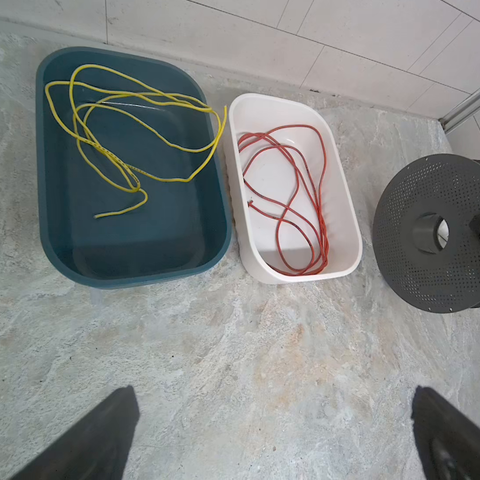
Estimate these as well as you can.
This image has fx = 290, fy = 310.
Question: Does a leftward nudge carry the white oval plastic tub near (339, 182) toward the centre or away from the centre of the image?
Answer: toward the centre

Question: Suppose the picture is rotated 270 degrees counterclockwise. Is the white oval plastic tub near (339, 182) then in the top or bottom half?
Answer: bottom

